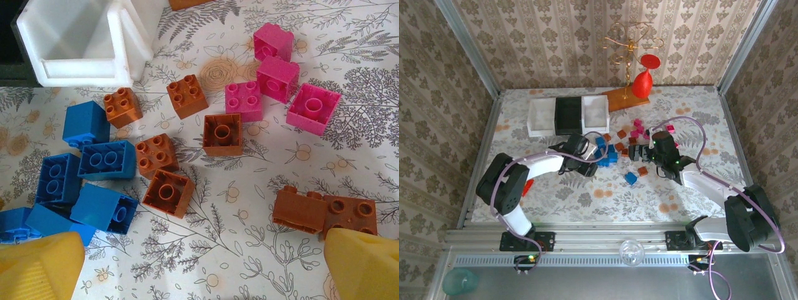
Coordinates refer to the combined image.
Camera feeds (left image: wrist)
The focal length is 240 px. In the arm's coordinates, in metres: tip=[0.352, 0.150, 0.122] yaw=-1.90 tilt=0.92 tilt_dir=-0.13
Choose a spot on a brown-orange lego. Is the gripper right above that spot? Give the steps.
Brown-orange lego: at (299, 212)
Where the gripper would land: (238, 254)
Offset right in the image ~ 0.046 m
Offset up in the image ~ 0.022 m
Image right, in the arm's axes = (cos(yaw), sin(yaw)) = (cos(-1.90), sin(-1.90)) = (-0.323, -0.946)
Image up, in the arm's axes = (-sin(yaw), cos(yaw)) = (0.946, -0.323)
Move = offset right * image right + offset up * image up = 0.046 * (-0.323, -0.946) + 0.022 * (0.946, -0.323) = (0.006, -0.051) m
New position = tip + move = (0.352, 0.150) + (0.006, -0.051) = (0.358, 0.099) m
Length of the move = sqrt(0.006**2 + (-0.051)**2) = 0.051 m
Lined up (within 0.02 m)? 0.051 >= 0.02, so no
